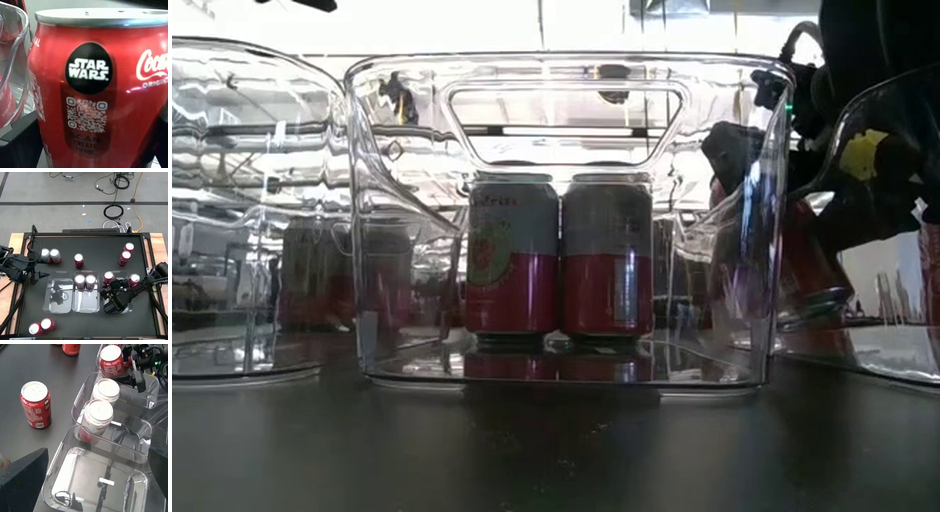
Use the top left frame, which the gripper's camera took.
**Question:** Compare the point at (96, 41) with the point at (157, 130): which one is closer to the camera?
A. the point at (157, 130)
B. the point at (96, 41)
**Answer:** B

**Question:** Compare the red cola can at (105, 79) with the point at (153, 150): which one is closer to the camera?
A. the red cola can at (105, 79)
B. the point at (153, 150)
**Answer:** A

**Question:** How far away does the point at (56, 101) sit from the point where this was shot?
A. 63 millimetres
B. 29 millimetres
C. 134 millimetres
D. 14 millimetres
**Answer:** A

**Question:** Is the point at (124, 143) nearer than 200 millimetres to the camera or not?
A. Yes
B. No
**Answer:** A

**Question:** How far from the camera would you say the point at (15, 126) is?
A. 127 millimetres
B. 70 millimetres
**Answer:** B

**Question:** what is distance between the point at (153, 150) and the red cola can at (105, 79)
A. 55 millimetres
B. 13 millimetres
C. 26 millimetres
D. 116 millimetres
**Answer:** A

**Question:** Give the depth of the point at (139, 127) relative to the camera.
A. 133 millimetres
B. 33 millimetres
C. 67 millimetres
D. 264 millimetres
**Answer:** C

